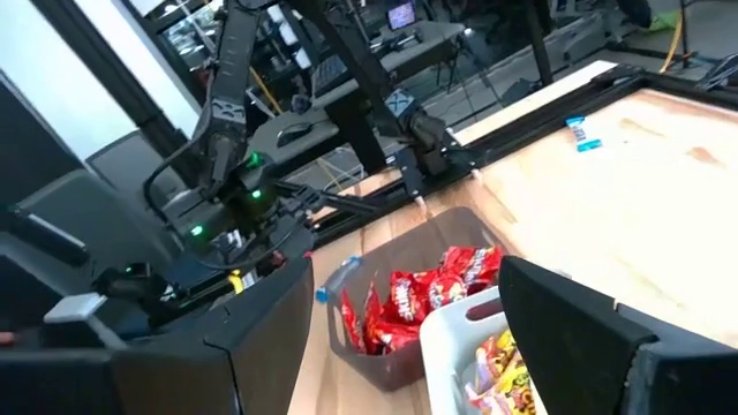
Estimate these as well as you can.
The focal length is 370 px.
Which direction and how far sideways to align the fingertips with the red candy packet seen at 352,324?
Left: 37 millimeters
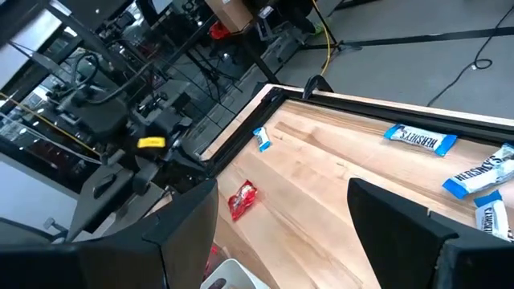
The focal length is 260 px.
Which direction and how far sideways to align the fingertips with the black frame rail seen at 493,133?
Right: 267 millimeters
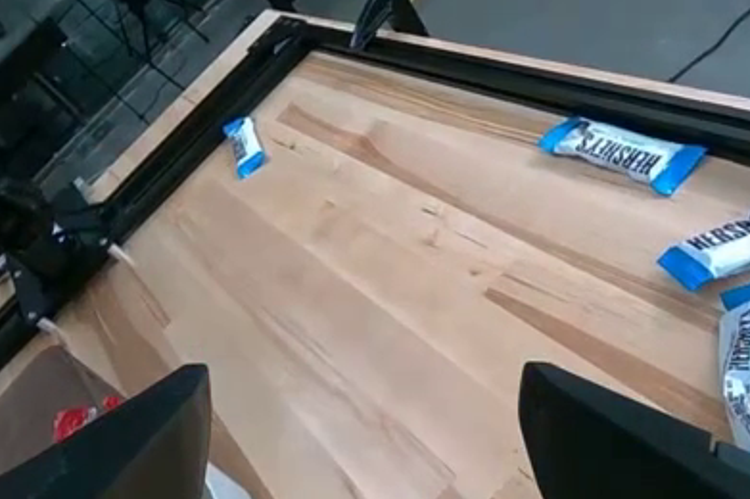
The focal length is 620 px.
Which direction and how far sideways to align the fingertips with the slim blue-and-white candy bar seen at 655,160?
Right: 186 millimeters
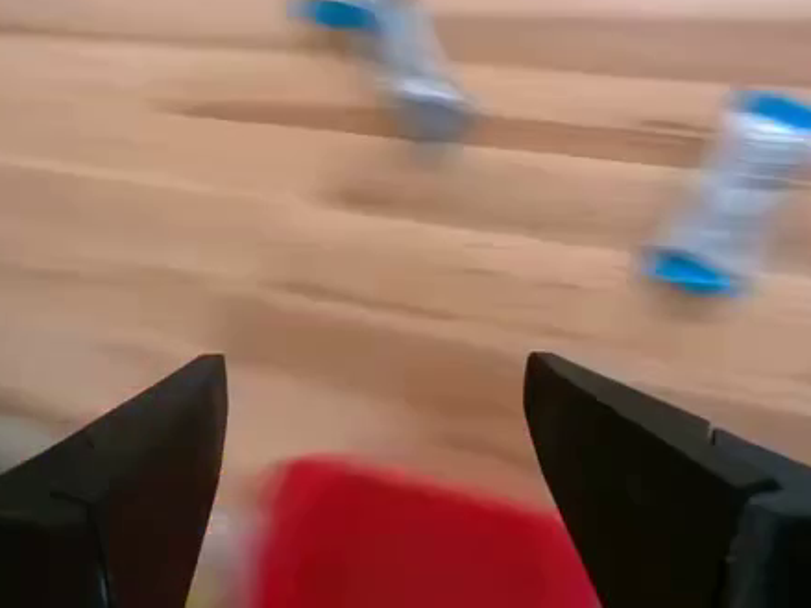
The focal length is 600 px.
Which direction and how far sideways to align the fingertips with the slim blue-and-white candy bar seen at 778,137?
Right: 192 millimeters
